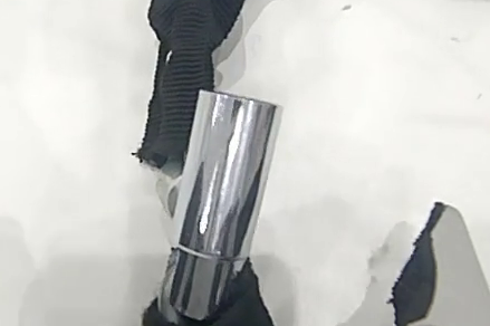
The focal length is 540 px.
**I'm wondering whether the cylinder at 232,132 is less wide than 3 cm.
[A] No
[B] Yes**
[B] Yes

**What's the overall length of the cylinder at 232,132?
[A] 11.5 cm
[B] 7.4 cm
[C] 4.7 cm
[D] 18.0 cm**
[C] 4.7 cm

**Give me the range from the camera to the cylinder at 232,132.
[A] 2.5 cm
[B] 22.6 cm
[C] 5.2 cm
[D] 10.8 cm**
[D] 10.8 cm

